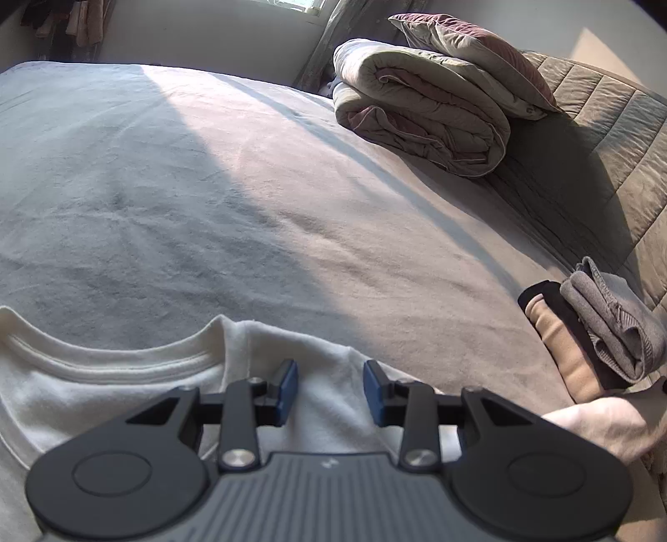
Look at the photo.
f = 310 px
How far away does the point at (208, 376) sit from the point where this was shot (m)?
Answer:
About 0.142 metres
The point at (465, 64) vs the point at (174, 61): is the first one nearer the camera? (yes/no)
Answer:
Yes
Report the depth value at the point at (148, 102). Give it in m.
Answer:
About 0.424 metres
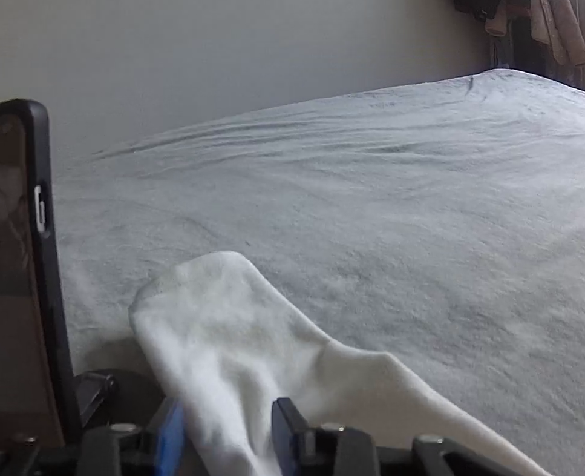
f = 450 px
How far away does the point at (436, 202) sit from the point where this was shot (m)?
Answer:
About 0.394 metres
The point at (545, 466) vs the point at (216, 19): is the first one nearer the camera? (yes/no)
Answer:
Yes
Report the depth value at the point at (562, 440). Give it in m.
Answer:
About 0.153 metres
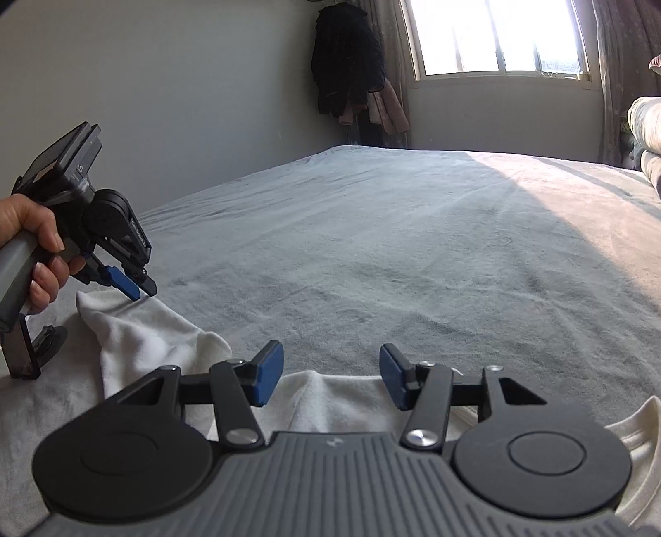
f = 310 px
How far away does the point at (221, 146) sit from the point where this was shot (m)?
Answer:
About 1.658 metres
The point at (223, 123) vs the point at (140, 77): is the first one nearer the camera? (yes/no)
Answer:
No
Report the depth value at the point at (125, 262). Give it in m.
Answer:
About 0.243 metres
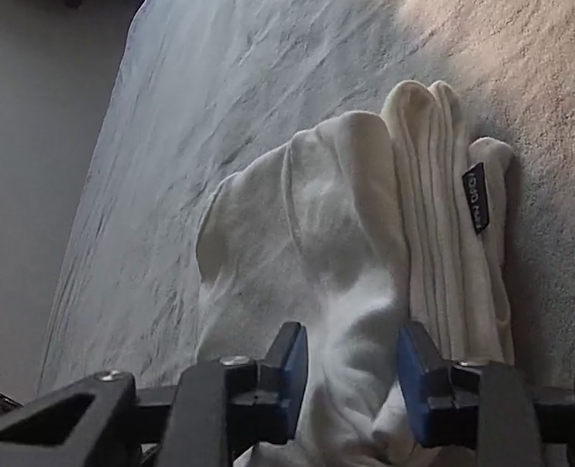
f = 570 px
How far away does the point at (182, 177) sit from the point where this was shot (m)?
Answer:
About 0.610 metres
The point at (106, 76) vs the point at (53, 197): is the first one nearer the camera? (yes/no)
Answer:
No
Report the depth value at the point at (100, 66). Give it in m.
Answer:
About 2.425 metres
